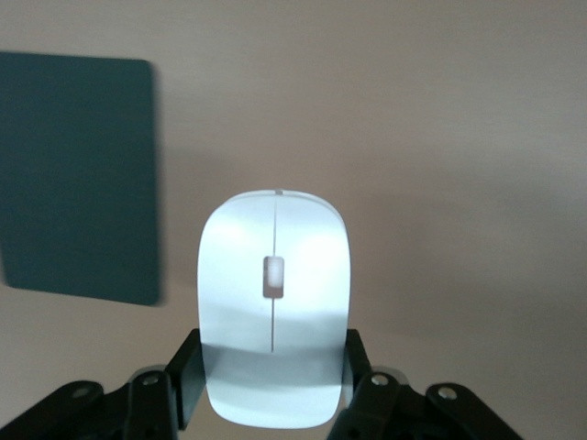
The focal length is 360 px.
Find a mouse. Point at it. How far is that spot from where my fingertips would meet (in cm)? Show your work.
Where the fingertips would meet: at (274, 358), depth ≈ 16.4 cm
Mouse: at (273, 254), depth ≈ 12.5 cm
Forward = object depth - fingertip depth = 12.5 - 16.4 = -3.9 cm
Right of the fingertips ≈ 0.2 cm
Down from the fingertips ≈ -5.2 cm
Total distance = √(forward² + right² + down²) = √((-3.9)² + 0.2² + (-5.2)²) = 6.5 cm
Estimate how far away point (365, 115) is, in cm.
25.7
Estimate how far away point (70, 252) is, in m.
0.314
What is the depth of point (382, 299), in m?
0.294
